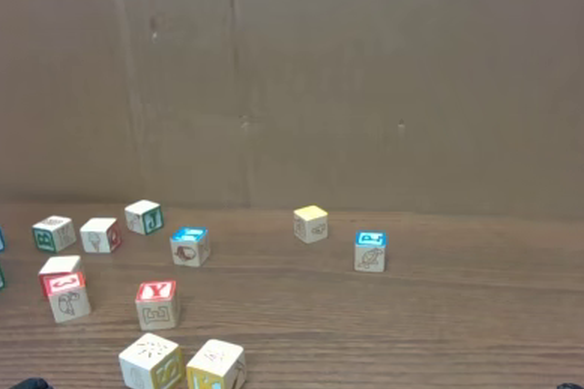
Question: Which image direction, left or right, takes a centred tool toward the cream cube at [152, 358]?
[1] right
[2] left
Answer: [2] left

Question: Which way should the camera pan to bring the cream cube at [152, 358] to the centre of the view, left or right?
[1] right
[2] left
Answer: [2] left

